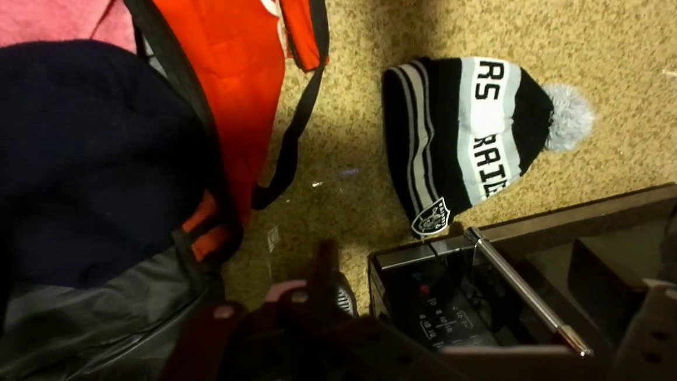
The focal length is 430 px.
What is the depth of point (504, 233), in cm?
57.2
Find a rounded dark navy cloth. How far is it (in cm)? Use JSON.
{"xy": [102, 132], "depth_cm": 29.7}
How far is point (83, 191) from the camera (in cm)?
31.1
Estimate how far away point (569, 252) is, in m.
0.536
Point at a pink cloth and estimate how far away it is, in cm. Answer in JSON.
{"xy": [35, 19], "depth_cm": 30.0}
